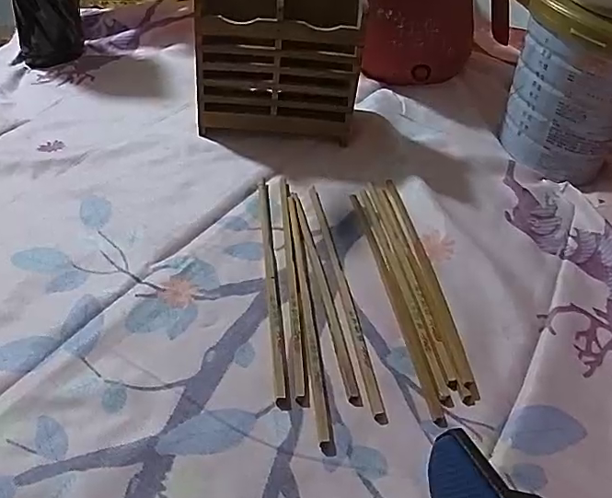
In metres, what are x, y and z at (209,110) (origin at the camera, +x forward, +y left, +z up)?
(0.503, 0.086, 0.127)

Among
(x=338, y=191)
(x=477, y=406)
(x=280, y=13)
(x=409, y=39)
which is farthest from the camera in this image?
(x=409, y=39)

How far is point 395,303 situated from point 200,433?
163mm

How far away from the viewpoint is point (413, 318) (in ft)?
1.246

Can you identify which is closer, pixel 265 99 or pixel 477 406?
pixel 477 406

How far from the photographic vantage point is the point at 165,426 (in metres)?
0.299

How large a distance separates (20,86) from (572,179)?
1.984 ft

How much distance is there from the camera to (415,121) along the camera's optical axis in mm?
584

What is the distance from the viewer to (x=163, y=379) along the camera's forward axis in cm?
32.1

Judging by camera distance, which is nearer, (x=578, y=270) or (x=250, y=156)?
(x=578, y=270)

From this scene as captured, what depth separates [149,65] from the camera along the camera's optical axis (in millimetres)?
611

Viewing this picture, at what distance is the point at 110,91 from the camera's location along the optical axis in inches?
22.25

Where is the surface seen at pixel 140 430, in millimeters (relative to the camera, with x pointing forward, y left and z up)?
(294, 90, -101)

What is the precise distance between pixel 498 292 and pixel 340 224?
134 mm

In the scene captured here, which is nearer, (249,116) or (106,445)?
(106,445)

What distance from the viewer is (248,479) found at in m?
0.283

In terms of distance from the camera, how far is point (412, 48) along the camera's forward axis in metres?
0.588

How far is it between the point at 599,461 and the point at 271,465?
0.706 ft

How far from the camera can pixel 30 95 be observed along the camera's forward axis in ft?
1.793

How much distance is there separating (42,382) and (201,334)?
0.104 metres

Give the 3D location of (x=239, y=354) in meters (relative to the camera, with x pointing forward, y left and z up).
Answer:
(0.344, 0.040, -0.065)

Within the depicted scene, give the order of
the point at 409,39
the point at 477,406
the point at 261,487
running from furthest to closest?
the point at 409,39 → the point at 477,406 → the point at 261,487

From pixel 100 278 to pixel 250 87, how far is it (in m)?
0.220
